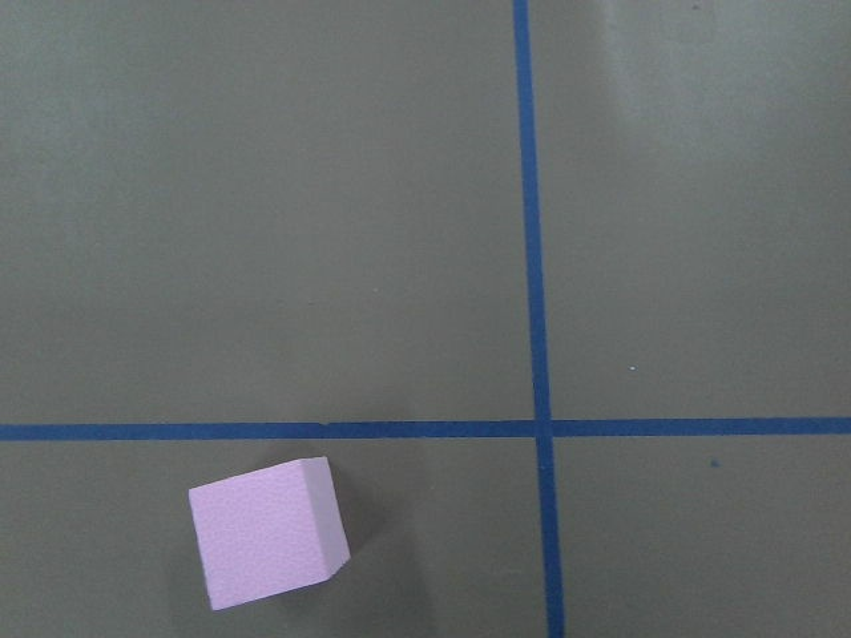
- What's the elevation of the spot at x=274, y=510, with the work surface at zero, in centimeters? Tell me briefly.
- It's 6.3 cm up.
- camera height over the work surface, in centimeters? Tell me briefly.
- It's 38.4 cm up.
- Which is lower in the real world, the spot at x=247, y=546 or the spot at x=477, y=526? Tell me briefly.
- The spot at x=477, y=526 is lower.
